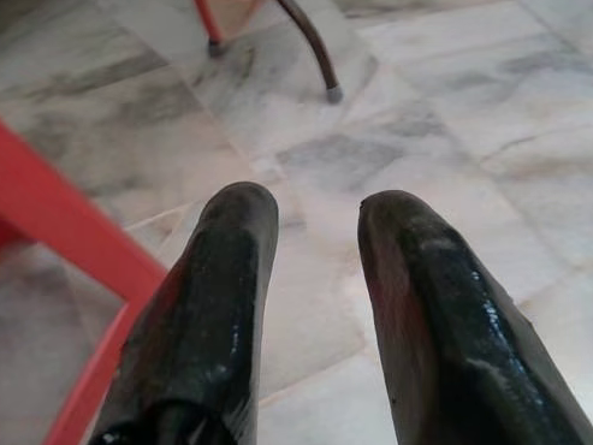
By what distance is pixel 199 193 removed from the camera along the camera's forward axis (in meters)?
0.763

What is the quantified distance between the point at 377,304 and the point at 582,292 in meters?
0.622

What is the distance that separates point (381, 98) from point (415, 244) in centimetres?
79.4

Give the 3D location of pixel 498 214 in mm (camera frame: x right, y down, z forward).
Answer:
(281, -11, 684)

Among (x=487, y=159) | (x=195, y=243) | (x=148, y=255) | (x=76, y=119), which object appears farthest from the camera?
(x=76, y=119)

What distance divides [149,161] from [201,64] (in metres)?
0.238

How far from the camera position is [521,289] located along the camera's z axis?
619 mm

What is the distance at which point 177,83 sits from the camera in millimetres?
892

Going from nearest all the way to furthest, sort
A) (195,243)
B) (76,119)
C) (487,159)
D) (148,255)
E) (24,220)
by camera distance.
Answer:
(195,243)
(24,220)
(148,255)
(487,159)
(76,119)

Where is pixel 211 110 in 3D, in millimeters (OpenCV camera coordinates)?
(-153, -199, 849)

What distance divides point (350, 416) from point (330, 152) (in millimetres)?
393

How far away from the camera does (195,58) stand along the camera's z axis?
925mm

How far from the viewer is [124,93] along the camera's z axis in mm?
893

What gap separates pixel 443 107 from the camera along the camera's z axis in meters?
0.801

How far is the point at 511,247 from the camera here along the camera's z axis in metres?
0.653

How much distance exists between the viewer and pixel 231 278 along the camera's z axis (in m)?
0.064

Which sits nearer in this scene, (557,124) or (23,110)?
(557,124)

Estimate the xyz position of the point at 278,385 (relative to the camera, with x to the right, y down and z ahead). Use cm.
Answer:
(-2.3, 19.3, 59.1)

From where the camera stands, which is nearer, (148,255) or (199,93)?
(148,255)

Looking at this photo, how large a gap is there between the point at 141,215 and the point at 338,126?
348 mm

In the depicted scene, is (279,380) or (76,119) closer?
(279,380)

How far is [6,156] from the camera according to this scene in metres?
0.357

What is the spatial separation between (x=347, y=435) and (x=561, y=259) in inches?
13.85
